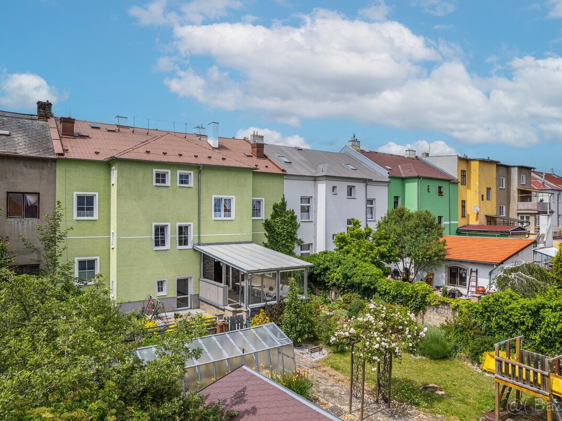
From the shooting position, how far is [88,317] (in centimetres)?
888

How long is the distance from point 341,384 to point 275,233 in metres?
13.4

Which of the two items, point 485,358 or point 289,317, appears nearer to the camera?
point 485,358

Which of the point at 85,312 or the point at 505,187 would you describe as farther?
the point at 505,187

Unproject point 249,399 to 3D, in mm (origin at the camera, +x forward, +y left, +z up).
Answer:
(9315, 706, -4336)

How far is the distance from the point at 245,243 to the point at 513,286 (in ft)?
51.3

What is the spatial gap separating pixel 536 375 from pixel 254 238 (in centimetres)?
1893

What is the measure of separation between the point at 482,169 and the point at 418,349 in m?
29.3

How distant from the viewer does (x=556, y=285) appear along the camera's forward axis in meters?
19.9

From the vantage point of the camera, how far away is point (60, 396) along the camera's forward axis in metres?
6.18

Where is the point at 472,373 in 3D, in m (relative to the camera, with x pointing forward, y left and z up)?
(15.96, -7.65, -6.51)

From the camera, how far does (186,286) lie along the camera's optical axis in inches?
950

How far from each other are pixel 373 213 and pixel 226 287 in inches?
637

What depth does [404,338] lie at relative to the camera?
1287cm

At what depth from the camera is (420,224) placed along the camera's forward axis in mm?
28674

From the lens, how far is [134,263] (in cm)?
2222

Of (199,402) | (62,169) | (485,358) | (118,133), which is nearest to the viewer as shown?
(199,402)

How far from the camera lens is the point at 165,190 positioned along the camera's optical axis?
23136 millimetres

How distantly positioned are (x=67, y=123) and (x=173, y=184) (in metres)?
6.84

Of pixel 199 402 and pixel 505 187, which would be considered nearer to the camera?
pixel 199 402

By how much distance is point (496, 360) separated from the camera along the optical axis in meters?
11.7

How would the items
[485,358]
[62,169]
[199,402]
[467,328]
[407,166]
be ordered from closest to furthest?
1. [199,402]
2. [485,358]
3. [467,328]
4. [62,169]
5. [407,166]

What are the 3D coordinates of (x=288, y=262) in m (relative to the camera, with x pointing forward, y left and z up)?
(22.83, -0.43, -2.95)
